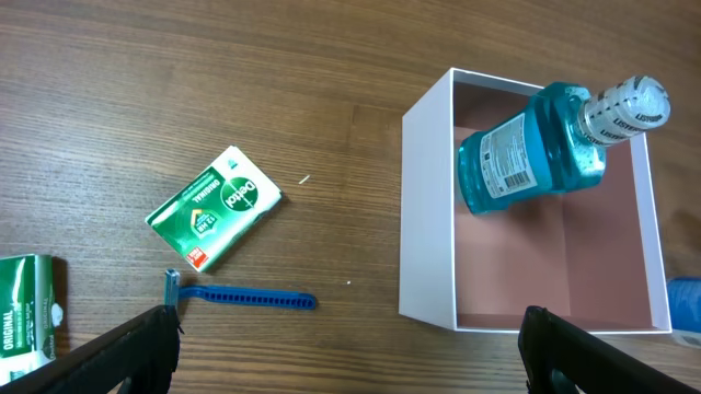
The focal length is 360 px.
Q: left or right to line up w/ the blue mouthwash bottle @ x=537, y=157?
[A] left [B] right
A: B
Q: Tell me the sideways offset of the green soap carton @ x=210, y=213 relative to the end effector.
[A] right 0.104 m [B] left 0.104 m
A: B
Q: How far forward until the jaws are level with the blue mouthwash bottle?
[A] 0.258 m [B] 0.113 m [C] 0.171 m
A: C
Q: fingertips to the green soap carton @ x=210, y=213, forward component along the approach axis only?
[A] 0.328 m [B] 0.162 m [C] 0.080 m
A: B
